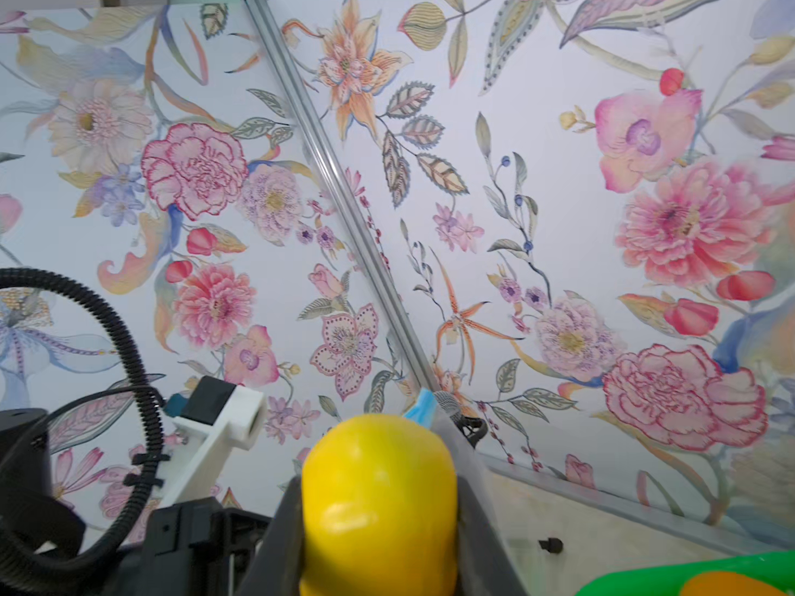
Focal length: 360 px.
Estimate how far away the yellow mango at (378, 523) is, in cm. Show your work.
True size ~ 3.2 cm
Edges: (304, 523), (456, 525)
Apparent size = sqrt((456 - 304)**2 + (525 - 523)**2) = 152 px
Distance = focal length * true size / apparent size = 360 * 3.2 / 152 = 7.6 cm
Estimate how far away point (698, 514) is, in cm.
44.7
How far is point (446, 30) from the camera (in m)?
0.442
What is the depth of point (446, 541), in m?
0.074
